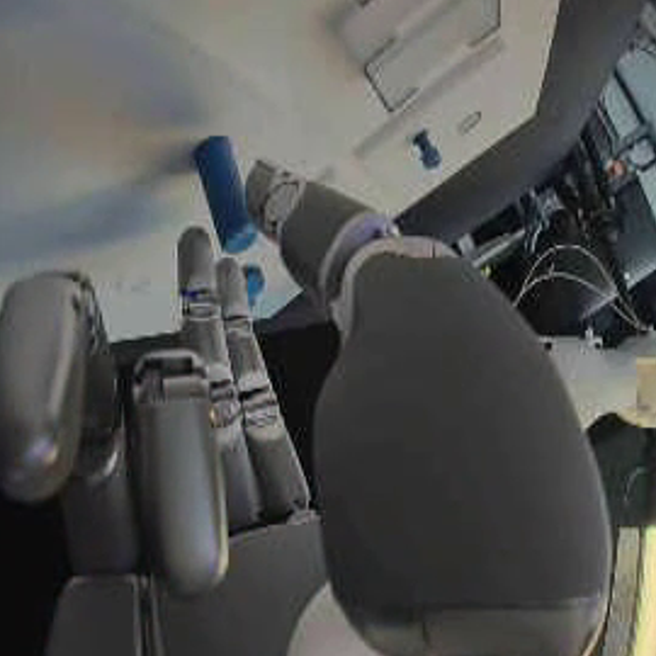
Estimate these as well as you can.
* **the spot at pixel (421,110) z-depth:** 7.2 in.
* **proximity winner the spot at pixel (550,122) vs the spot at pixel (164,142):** The spot at pixel (164,142).
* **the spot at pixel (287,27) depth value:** 4.1 in.
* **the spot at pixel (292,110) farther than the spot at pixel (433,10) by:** 1.5 in.
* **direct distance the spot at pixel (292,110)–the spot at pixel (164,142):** 2.4 in.
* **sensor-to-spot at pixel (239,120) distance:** 5.2 in.
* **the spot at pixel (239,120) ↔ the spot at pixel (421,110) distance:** 4.6 in.
